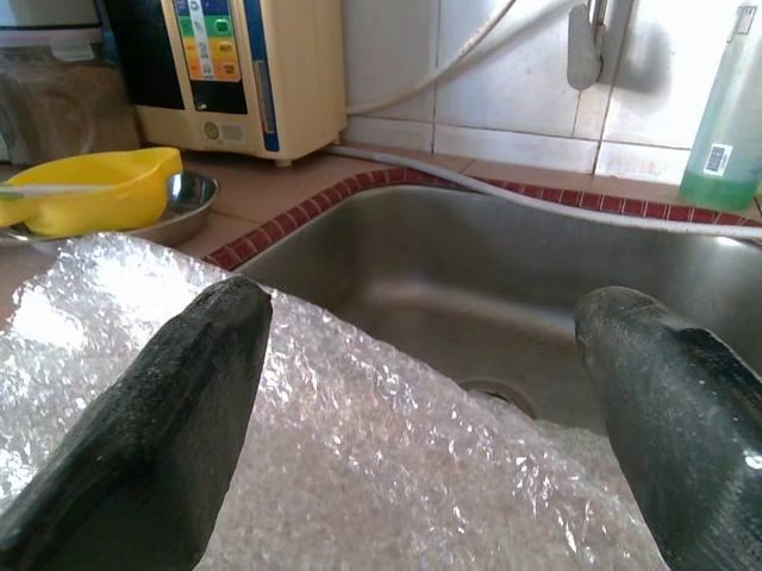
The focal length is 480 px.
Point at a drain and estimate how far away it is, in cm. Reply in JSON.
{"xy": [480, 383], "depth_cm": 46.9}
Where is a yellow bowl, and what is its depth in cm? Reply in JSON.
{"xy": [133, 201], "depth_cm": 35.5}
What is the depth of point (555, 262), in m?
0.495
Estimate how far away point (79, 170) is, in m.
0.396
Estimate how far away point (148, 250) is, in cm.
27.1
